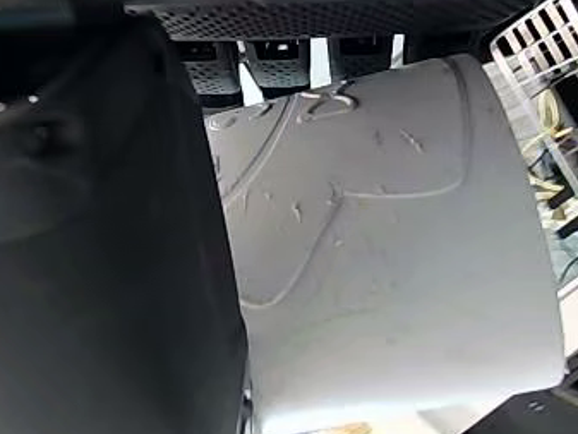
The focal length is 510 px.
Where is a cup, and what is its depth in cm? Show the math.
Location: (398, 234)
Edge pixels: (360, 79), (418, 409)
Size in pixels = √((418 - 360)² + (409 - 79)²) = 335 px
Real size ≈ 5.8 cm
Distance = focal length · real size / size in pixels = 510 · 5.8 / 335 = 8.8 cm
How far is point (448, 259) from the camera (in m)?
0.081
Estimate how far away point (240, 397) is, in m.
0.076
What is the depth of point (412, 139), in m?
0.086
